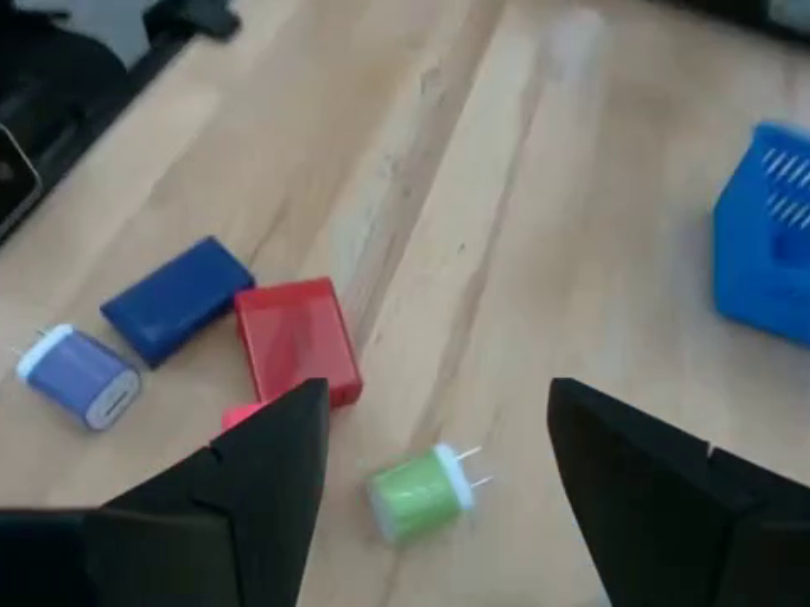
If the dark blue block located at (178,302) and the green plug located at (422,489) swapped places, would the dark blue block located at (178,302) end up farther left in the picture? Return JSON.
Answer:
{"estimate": "no"}
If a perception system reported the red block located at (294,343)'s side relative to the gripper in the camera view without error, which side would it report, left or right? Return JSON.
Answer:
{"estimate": "left"}
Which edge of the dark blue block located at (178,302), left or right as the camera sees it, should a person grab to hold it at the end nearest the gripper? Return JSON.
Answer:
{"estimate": "right"}
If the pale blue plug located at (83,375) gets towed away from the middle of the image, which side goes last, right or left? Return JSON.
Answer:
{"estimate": "right"}
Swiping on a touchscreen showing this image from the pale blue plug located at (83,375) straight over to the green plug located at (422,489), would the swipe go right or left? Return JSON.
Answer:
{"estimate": "right"}
